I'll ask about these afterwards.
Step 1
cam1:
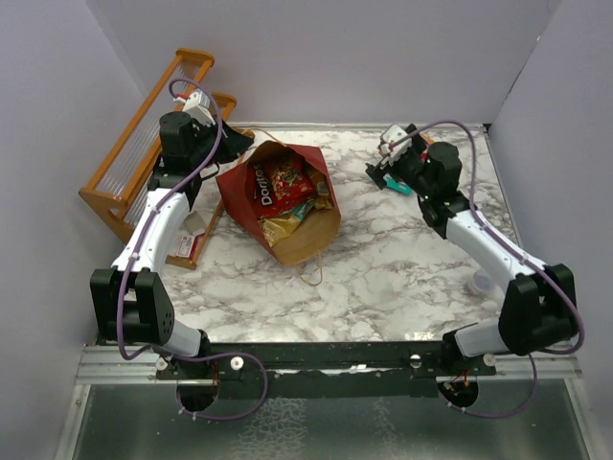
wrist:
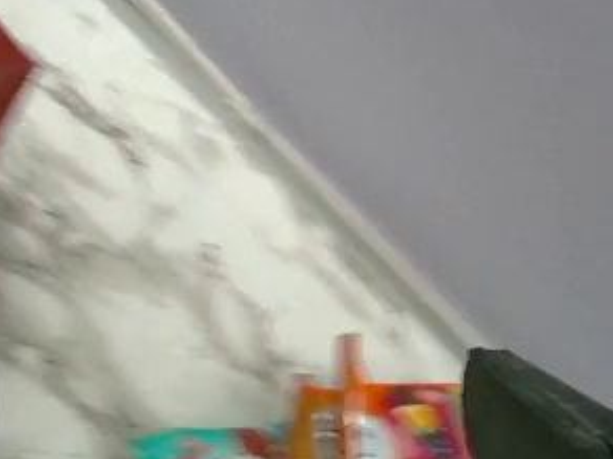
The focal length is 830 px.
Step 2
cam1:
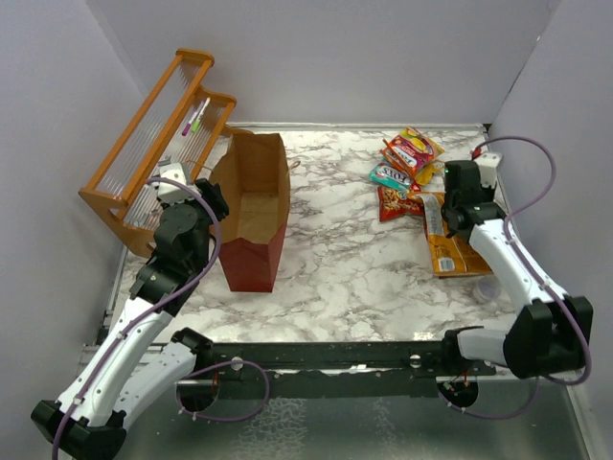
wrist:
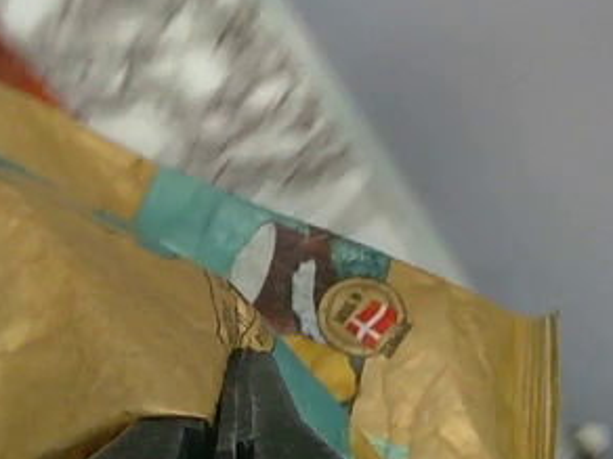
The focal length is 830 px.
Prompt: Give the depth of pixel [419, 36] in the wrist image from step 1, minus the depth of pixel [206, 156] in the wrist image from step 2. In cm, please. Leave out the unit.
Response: 14.5

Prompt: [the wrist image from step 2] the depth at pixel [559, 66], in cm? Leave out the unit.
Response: 31.9

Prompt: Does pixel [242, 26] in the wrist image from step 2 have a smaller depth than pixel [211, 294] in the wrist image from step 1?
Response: yes

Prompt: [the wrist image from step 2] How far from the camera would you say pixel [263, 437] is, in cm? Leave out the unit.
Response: 9.9

